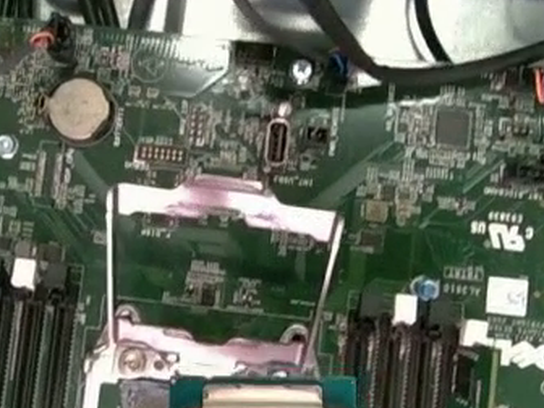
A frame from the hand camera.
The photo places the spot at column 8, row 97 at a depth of 8 inches.
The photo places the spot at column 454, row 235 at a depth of 8 inches.
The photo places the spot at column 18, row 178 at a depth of 8 inches.
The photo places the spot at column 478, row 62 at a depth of 8 inches.
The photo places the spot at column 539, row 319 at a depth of 8 inches.
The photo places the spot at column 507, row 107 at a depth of 9 inches.
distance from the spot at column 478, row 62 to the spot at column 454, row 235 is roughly 2 inches
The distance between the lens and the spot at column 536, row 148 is 9 inches.
